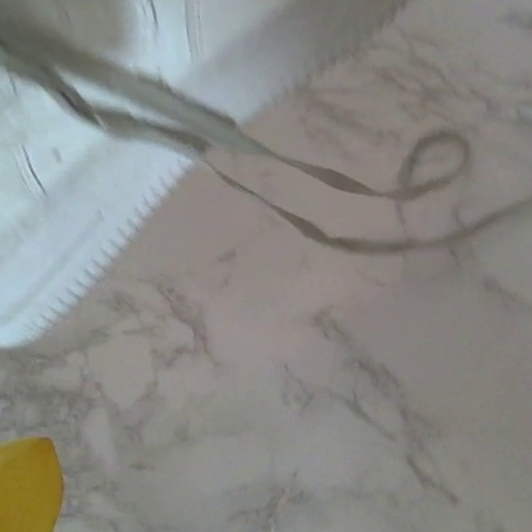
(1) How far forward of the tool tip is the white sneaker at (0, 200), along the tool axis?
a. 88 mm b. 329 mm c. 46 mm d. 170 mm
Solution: a
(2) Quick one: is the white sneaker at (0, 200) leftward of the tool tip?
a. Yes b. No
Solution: a
